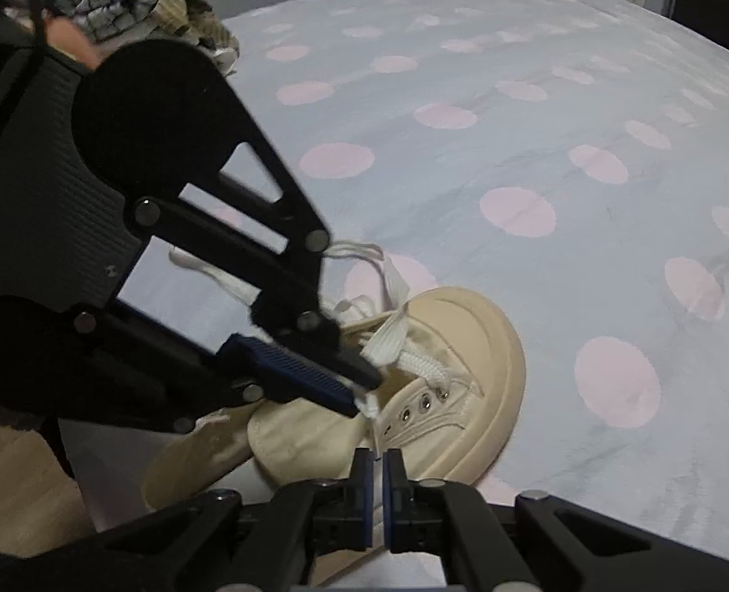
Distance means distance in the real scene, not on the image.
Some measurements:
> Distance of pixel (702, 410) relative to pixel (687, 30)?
approx. 138.6 cm
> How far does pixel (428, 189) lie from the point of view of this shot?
approx. 43.7 cm
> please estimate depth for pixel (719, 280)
approx. 36.1 cm
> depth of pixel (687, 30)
approx. 102.5 cm
